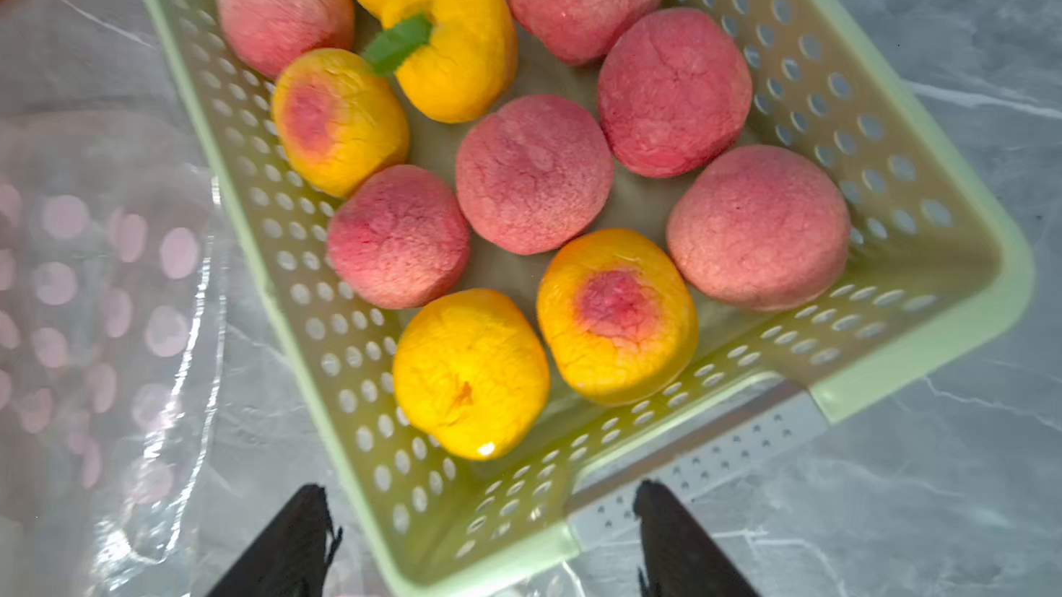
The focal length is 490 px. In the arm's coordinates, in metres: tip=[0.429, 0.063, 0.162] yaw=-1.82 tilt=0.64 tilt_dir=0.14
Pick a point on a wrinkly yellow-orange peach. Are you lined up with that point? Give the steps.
Wrinkly yellow-orange peach: at (614, 306)
Where the gripper would land, going straight down: (554, 406)
Offset right in the picture ≈ 0.025 m
Offset up in the picture ≈ 0.037 m
Picture right, in the arm's axes = (cos(yaw), sin(yaw)) = (cos(-1.82), sin(-1.82)) = (-0.247, -0.969)
Picture up, in the arm's axes = (-sin(yaw), cos(yaw)) = (0.969, -0.247)
Move = offset right · picture right + offset up · picture up = 0.025 · (-0.247, -0.969) + 0.037 · (0.969, -0.247) = (0.030, -0.033) m
Goal = tip + move = (0.429, 0.063) + (0.030, -0.033) = (0.459, 0.030) m
Distance to move = √(0.030² + (-0.033)²) = 0.045 m
Lined up (within 0.02 m)? 0.045 ≥ 0.02, so no
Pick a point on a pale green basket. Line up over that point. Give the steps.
Pale green basket: at (465, 525)
Where the gripper would land, going straight down: (554, 406)
Offset right in the picture ≈ -0.034 m
Offset up in the picture ≈ -0.043 m
Picture right, in the arm's axes = (cos(yaw), sin(yaw)) = (cos(-1.82), sin(-1.82)) = (-0.247, -0.969)
Picture up, in the arm's axes = (-sin(yaw), cos(yaw)) = (0.969, -0.247)
Move = offset right · picture right + offset up · picture up = -0.034 · (-0.247, -0.969) + (-0.043) · (0.969, -0.247) = (-0.033, 0.044) m
Goal = tip + move = (0.429, 0.063) + (-0.033, 0.044) = (0.396, 0.107) m
Distance to move = √((-0.033)² + 0.044²) = 0.055 m
Lined up before the move (within 0.02 m)? 0.055 ≥ 0.02, so no
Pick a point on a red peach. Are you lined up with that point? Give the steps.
Red peach: at (677, 77)
Where the gripper would land, going straight down: (554, 406)
Offset right in the picture ≈ 0.048 m
Offset up in the picture ≈ 0.115 m
Picture right, in the arm's axes = (cos(yaw), sin(yaw)) = (cos(-1.82), sin(-1.82)) = (-0.247, -0.969)
Picture up, in the arm's axes = (-sin(yaw), cos(yaw)) = (0.969, -0.247)
Move = offset right · picture right + offset up · picture up = 0.048 · (-0.247, -0.969) + 0.115 · (0.969, -0.247) = (0.100, -0.075) m
Goal = tip + move = (0.429, 0.063) + (0.100, -0.075) = (0.529, -0.012) m
Distance to move = √(0.100² + (-0.075)²) = 0.125 m
Lined up (within 0.02 m)? 0.125 ≥ 0.02, so no
